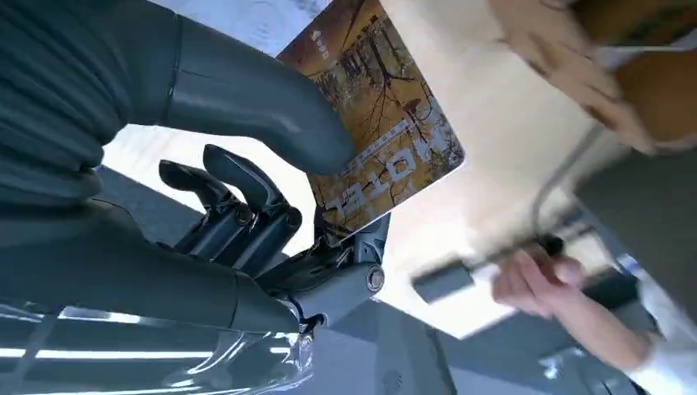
### Which is closest to the camera between point [570, 129] and the grey block at [442, 281]?
Point [570, 129].

### Could you tell me how far apart the grey block at [442, 281] and point [485, 305] really are in cm? Roughly is fine.
15 cm.

### Estimate the camera's range to point [538, 127]. (in cm) Roughly is fine.
33 cm.

### Which is further into the scene, point [657, 98] or point [591, 255]?
Point [591, 255].

### Distance of point [541, 233] from the lens in cm? Roughly is fine.
44 cm.

### Guess how far point [485, 305] is from the lens. (in cm) Roughly is fine.
55 cm.

